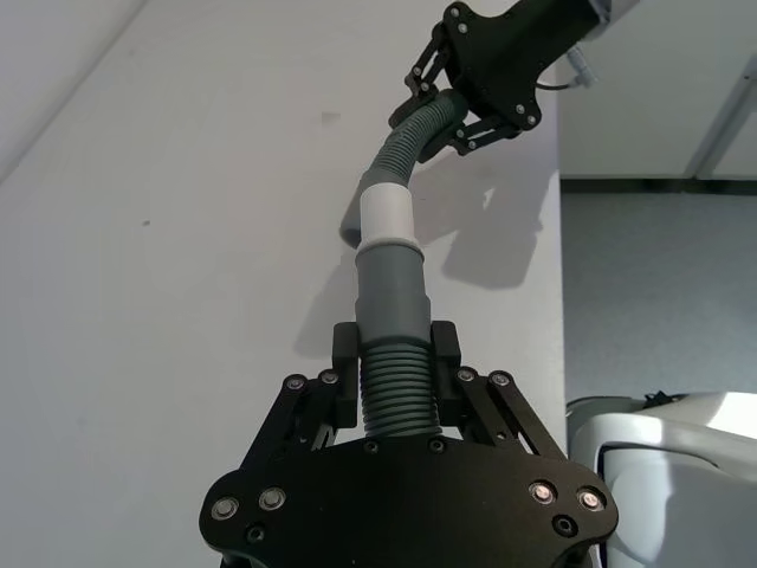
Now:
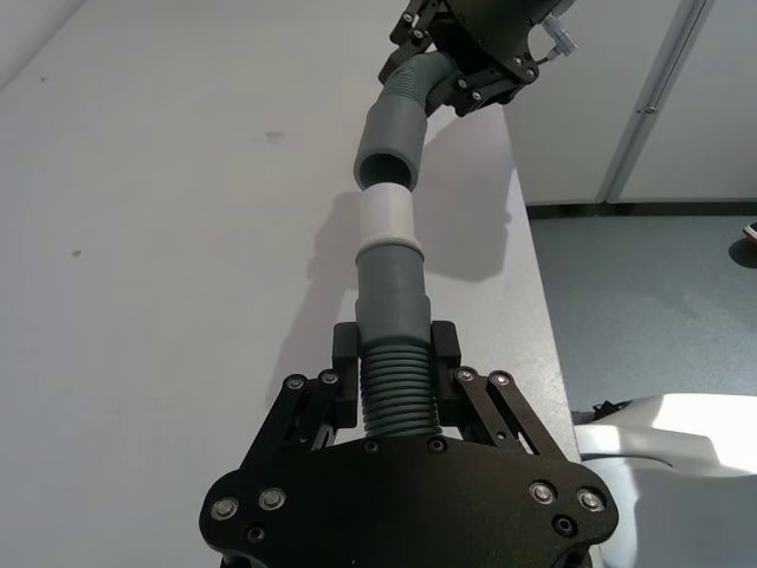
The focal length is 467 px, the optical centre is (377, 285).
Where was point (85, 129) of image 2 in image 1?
[163, 108]
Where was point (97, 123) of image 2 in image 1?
[174, 102]
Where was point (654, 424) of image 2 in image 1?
[710, 421]
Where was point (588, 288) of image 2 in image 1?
[661, 271]
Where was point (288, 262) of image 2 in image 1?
[327, 245]
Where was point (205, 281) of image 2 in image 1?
[252, 259]
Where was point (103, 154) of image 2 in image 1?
[176, 133]
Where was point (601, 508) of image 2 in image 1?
on the gripper
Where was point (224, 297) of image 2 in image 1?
[267, 275]
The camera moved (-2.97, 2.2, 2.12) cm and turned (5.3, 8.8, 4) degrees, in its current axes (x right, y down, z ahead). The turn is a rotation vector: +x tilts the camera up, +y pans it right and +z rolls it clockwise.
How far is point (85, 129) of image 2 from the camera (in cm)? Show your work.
In image 1: (163, 108)
Lens distortion: small
Corrected for the turn = (163, 108) rotated by (-5.3, -8.8, -4) degrees = (66, 161)
Shift in y = 161 − 129 = 32 px
Pixels from centre = 161 − 285 = -124 px
Depth = (focal length × move down − pixels from centre × move ahead) / shift = (467 × 2.2 − (-124) × 2.12) / 32 = (1027.4 − (-262.88)) / 32 = 1290.28 / 32 = 40.3 cm
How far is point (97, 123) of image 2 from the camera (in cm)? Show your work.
In image 1: (174, 102)
Lens distortion: small
Corrected for the turn = (174, 102) rotated by (-5.3, -8.8, -4) degrees = (78, 155)
Shift in y = 155 − 123 = 32 px
Pixels from centre = 155 − 285 = -130 px
Depth = (focal length × move down − pixels from centre × move ahead) / shift = (467 × 2.2 − (-130) × 2.12) / 32 = (1027.4 − (-275.6)) / 32 = 1303 / 32 = 40.7 cm
